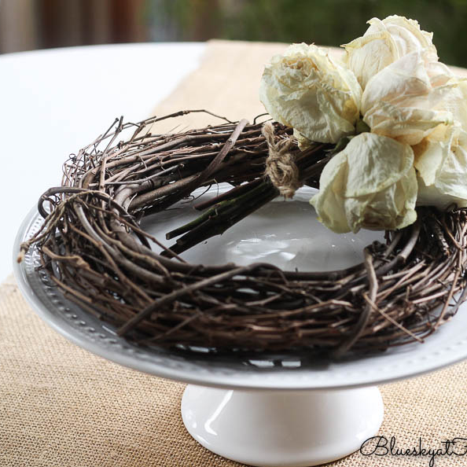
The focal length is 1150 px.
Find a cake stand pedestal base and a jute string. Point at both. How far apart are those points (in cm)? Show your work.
Cake stand pedestal base: at (281, 424), depth ≈ 66.7 cm
Jute string: at (281, 163), depth ≈ 64.3 cm
Gap in the image plane ≈ 14.9 cm
Depth gap = 66.7 - 64.3 = 2.4 cm
Distance = √(gap in the image plane² + depth gap²) = √(14.9² + 2.4²) = 15.1 cm
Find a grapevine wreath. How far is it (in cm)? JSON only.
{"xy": [318, 142], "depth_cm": 64.8}
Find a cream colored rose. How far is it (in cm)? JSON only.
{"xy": [421, 103], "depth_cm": 60.7}
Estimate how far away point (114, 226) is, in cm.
62.1
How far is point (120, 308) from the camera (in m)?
0.578
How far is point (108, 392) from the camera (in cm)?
71.9
